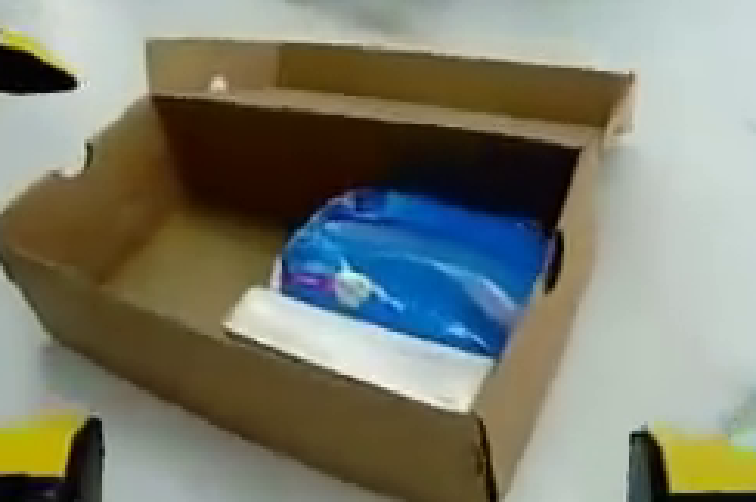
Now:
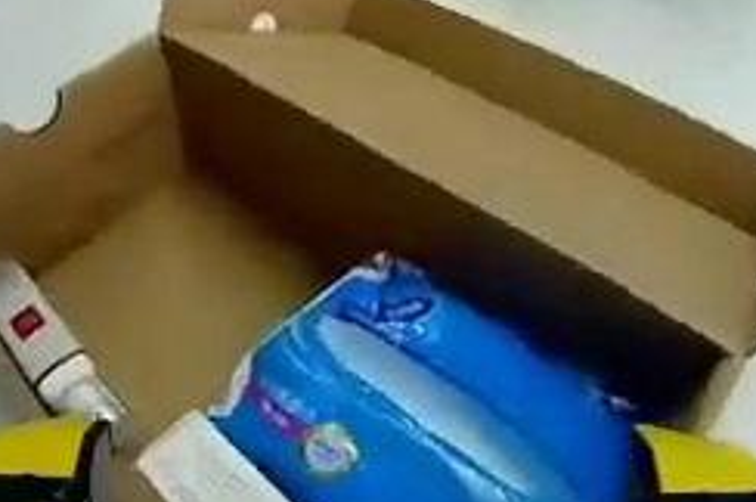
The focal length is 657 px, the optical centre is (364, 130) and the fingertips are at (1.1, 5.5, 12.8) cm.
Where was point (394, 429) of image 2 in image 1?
[387, 258]
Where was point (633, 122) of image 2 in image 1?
[503, 83]
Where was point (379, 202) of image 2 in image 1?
[331, 168]
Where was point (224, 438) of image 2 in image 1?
[279, 294]
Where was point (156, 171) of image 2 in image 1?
[166, 205]
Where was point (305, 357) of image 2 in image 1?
[317, 243]
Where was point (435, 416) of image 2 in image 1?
[412, 245]
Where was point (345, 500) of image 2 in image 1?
[368, 307]
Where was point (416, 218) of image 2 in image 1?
[360, 165]
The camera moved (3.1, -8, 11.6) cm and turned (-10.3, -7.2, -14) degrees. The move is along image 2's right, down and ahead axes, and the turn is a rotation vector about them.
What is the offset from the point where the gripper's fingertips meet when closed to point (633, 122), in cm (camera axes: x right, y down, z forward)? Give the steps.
In image 1: (503, 83)
Lens distortion: significant, but it mostly cancels in the depth
Without the rotation = (503, 83) rotated by (10.3, 7.2, 14) degrees = (619, 7)
Shift in y = 7 - 122 = -115 px
Pixels from centre = 7 - 130 = -123 px
Depth = (focal length × move down - pixels from centre × move ahead) / shift = (657 × (-8) - (-123) × 11.6) / (-115) = (-5256 - (-1426.8)) / (-115) = -3829.2 / (-115) = 33.3 cm
Right of the camera ≈ 14.5 cm
Down from the camera ≈ -0.5 cm
Offset = (right, down, depth) - fingertips = (14.5, -0.5, 33.3) - (1.1, 5.5, 12.8) = (13.4, -6.0, 20.5) cm
Between the fingers? no
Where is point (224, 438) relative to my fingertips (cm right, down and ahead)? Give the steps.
In image 1: (279, 294)
Lens distortion: too large to triangulate
Depth ≈ 18.2 cm
Right of the camera ≈ -4.3 cm
Down from the camera ≈ 9.4 cm
Offset = (right, down, depth) - fingertips = (-4.3, 9.4, 18.2) - (1.1, 5.5, 12.8) = (-5.4, 3.9, 5.4) cm
Between the fingers? no
